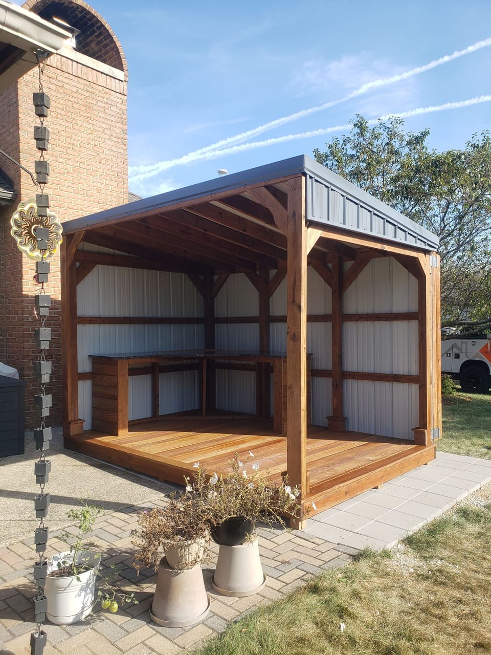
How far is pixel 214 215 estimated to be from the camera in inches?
202

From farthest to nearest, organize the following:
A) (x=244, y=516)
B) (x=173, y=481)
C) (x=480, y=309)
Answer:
(x=480, y=309), (x=173, y=481), (x=244, y=516)

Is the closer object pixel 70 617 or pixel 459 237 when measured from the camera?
pixel 70 617

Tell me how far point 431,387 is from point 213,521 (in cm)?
410

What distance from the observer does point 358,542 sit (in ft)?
12.1

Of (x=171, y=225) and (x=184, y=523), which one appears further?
(x=171, y=225)

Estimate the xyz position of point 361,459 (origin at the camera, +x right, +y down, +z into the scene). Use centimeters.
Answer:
(123, 140, 526)

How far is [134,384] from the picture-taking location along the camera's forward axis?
7.45 metres

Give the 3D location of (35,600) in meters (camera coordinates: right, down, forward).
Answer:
(-1.03, 1.33, 2.43)

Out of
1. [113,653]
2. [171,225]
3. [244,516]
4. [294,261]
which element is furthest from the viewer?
[171,225]

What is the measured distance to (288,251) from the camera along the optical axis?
3.85 meters

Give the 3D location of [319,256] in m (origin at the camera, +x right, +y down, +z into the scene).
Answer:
(1.04, -0.99, 6.93)

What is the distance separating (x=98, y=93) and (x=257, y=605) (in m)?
8.33

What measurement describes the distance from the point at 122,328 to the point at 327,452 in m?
3.57

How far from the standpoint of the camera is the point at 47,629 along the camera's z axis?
2.60 m

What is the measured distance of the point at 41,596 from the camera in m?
2.46

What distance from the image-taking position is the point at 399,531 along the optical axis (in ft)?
12.8

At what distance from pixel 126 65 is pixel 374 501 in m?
8.32

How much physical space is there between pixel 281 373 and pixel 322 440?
0.99 m

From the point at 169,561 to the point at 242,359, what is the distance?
441 centimetres

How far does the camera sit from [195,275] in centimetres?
853

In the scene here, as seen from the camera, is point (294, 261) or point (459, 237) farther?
point (459, 237)

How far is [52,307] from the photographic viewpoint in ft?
24.2
